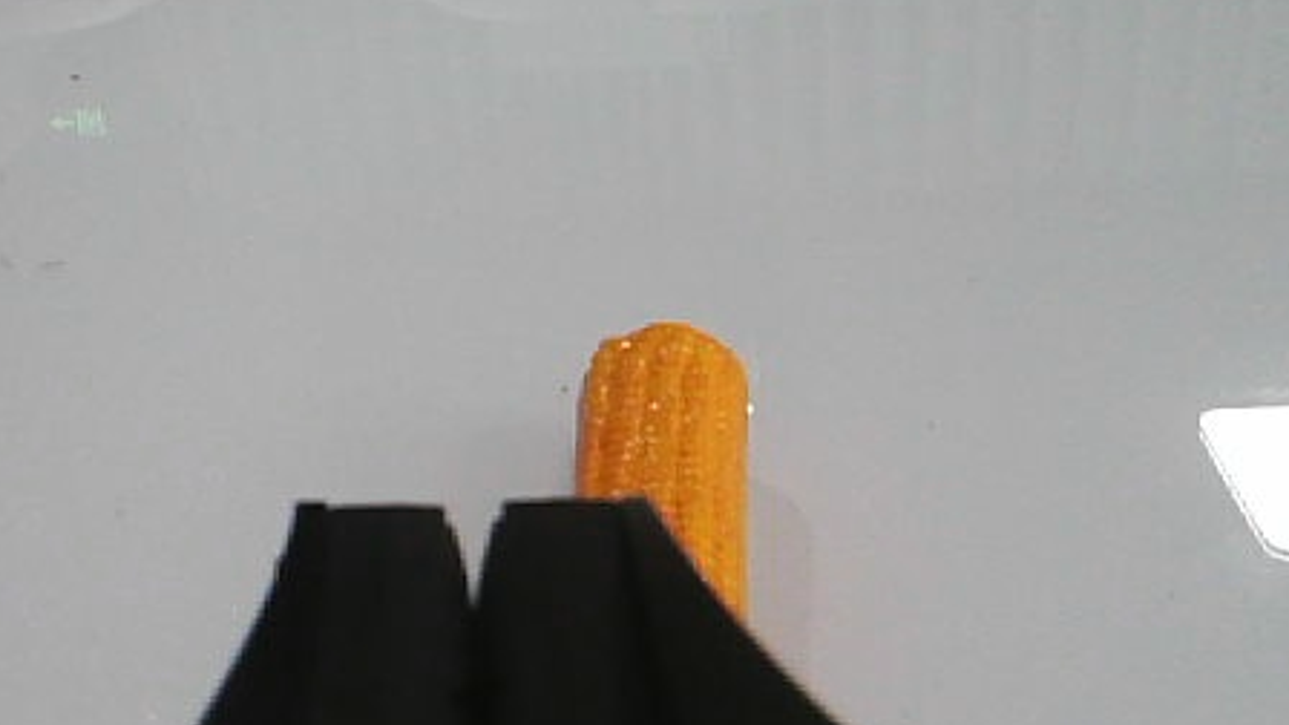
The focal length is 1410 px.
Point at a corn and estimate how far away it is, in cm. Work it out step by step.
Pixel: (666, 447)
Edge pixels: (576, 471), (746, 471)
Size in pixels = 746 - 576 = 170 px
True size ≈ 4.2 cm
Distance = focal length · true size / size in pixels = 1410 · 4.2 / 170 = 34.8 cm
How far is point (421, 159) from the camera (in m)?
0.617
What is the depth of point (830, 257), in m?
0.499
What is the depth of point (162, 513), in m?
0.417
